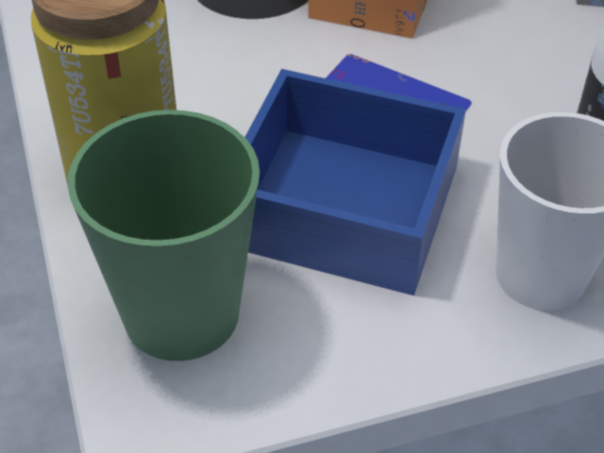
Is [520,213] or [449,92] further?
[449,92]

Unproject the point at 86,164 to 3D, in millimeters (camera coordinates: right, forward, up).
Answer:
(-95, 466, 27)

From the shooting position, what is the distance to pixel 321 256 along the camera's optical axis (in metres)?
0.54

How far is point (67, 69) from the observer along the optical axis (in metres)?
0.49

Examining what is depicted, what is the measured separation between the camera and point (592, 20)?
0.69 meters

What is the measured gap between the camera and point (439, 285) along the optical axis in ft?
1.78

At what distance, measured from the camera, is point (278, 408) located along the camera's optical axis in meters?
0.49

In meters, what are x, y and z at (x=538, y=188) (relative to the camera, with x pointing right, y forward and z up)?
(0.119, 0.534, 0.019)

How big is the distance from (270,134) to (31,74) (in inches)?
6.69

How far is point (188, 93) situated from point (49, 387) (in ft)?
2.31

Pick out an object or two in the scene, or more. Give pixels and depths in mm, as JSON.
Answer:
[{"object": "tray", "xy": [353, 174], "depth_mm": 590}]

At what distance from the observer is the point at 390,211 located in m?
0.57

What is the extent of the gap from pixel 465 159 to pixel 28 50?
0.28 metres

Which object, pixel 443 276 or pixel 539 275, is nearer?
pixel 539 275

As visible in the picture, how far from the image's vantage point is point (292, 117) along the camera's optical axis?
1.983 feet

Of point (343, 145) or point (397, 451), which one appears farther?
point (397, 451)

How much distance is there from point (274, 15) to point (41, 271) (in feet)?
2.54

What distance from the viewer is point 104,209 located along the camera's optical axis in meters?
0.49
